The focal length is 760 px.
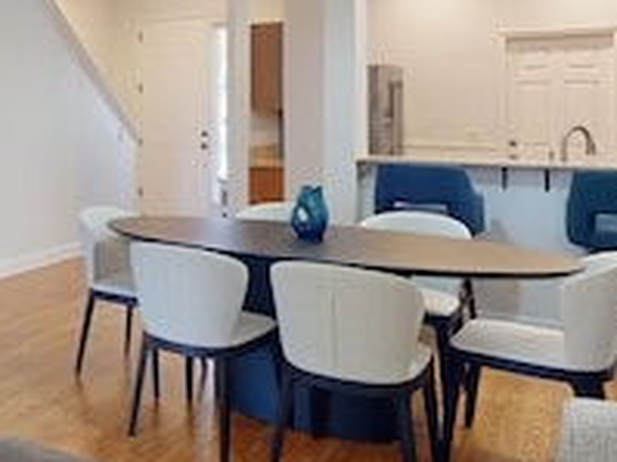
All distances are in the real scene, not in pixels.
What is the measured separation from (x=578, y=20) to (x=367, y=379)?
5494mm

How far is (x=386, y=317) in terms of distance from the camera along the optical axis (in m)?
2.69

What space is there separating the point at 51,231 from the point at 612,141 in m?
4.75

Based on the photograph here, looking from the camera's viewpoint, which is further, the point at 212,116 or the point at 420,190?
the point at 212,116

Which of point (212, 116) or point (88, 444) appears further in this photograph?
point (212, 116)

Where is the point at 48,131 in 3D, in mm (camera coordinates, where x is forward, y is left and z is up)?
(5965, 2120, 786)

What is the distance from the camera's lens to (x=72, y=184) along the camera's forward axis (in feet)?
20.9

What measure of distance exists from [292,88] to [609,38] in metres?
3.51

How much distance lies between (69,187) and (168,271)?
12.5ft

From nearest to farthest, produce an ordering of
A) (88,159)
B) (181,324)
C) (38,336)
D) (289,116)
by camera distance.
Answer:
(181,324) < (38,336) < (289,116) < (88,159)

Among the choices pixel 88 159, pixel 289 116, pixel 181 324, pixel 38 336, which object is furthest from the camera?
pixel 88 159

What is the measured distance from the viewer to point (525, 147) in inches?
302

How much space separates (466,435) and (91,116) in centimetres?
423

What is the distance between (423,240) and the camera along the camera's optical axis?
139 inches

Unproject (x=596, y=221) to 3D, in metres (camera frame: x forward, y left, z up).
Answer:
(4.60, -1.33, 0.10)

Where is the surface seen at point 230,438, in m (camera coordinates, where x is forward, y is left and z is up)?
(3.24, 0.35, -0.81)

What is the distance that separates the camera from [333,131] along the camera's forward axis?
4.90 m

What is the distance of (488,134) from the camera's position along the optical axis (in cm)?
776

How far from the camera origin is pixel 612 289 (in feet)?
9.80

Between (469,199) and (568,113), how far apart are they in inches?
127

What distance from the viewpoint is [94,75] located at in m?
6.47

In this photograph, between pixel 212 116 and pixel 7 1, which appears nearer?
pixel 7 1

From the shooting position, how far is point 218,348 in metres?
2.99
